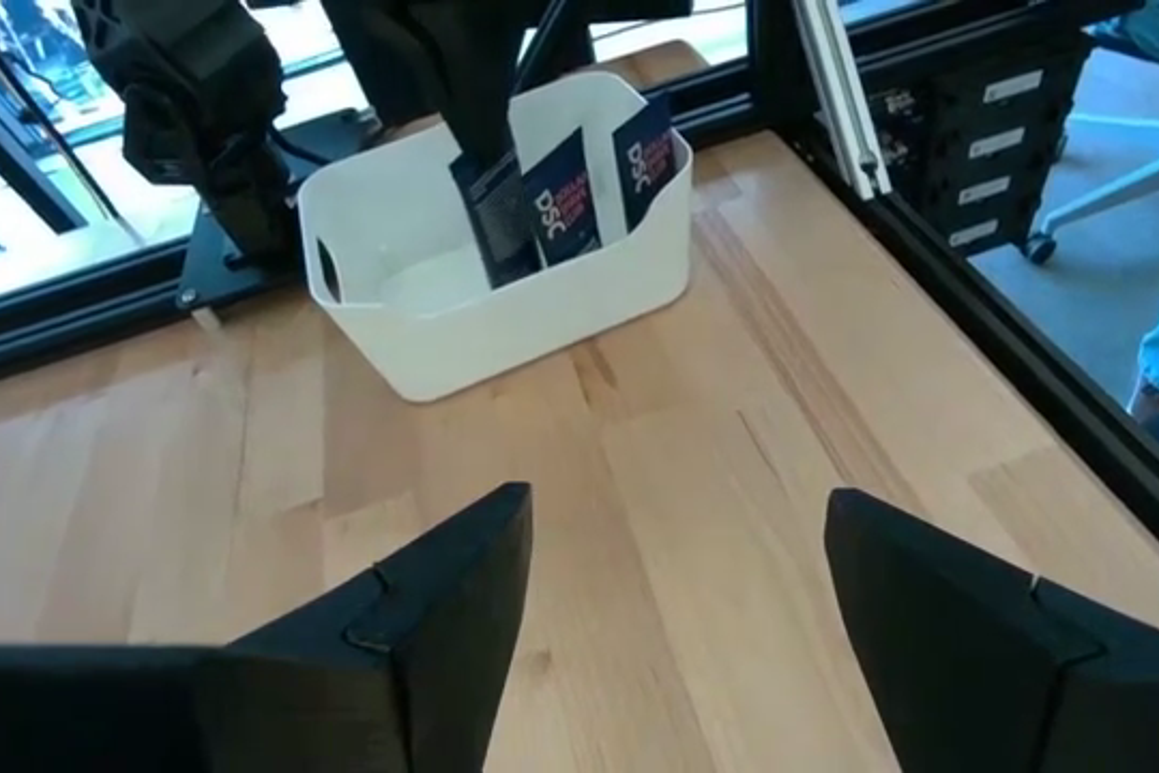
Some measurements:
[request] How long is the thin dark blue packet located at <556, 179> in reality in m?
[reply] The actual length of the thin dark blue packet located at <556, 179> is close to 0.052 meters.
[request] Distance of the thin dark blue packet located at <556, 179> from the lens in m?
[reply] The range from the camera to the thin dark blue packet located at <556, 179> is 0.324 meters.
